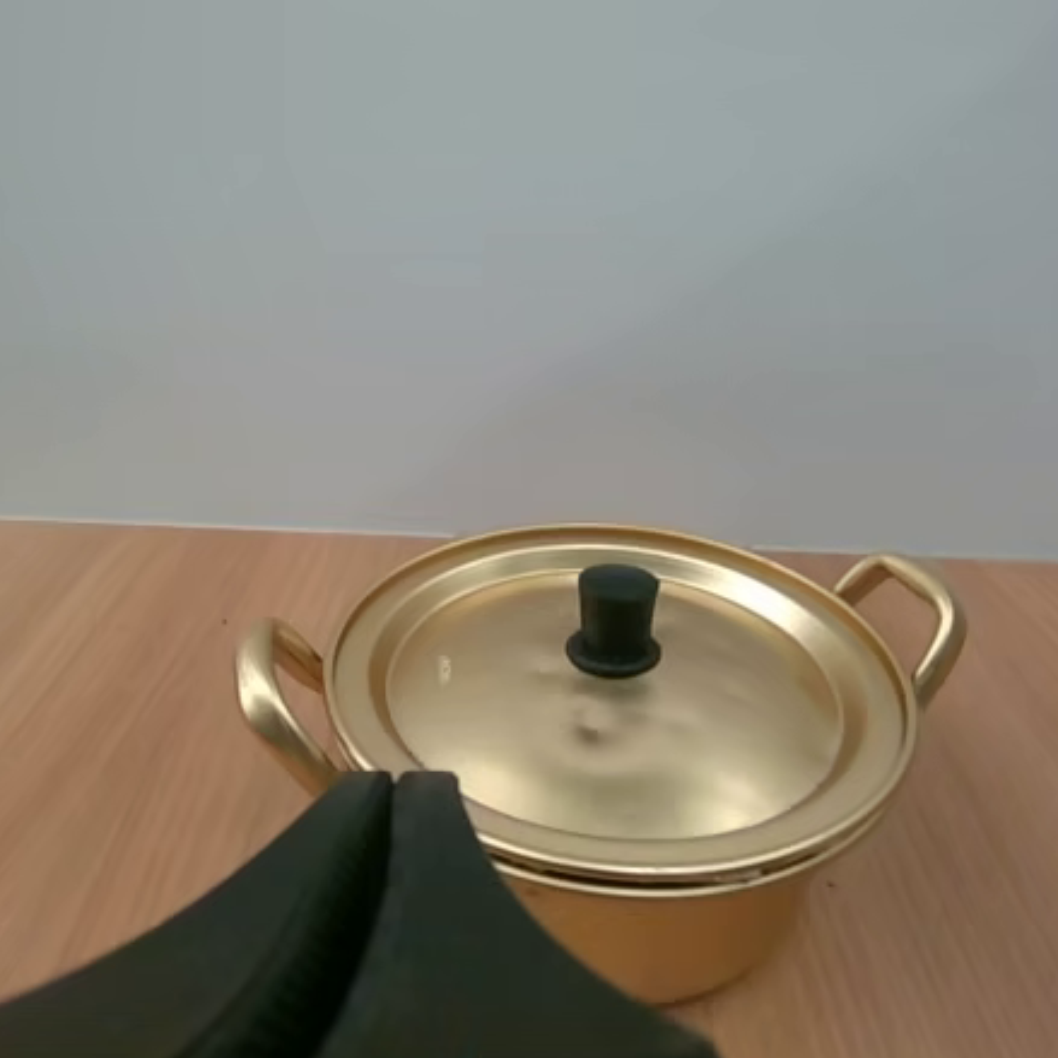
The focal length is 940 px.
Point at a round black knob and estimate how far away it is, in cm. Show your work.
Location: (613, 644)
Endpoints: (613, 565), (613, 678)
Apparent size = 678 − 565 = 113 px
Actual size ≈ 3.2 cm
Depth = focal length × actual size / apparent size = 940 × 3.2 / 113 = 26.6 cm
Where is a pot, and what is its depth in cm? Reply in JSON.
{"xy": [671, 724], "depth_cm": 25.0}
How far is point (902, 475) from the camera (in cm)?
47.6
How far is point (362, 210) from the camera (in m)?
0.42
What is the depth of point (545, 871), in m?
0.21
